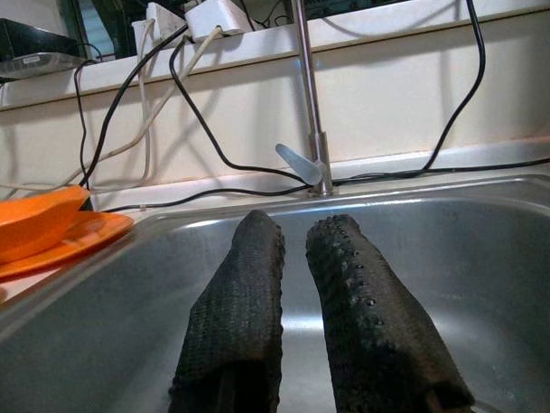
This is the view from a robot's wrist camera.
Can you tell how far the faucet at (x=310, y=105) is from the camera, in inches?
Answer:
18 inches
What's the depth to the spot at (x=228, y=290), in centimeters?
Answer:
7 centimeters
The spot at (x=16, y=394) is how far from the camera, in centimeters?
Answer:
26 centimeters
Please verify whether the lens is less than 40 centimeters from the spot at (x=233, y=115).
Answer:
No
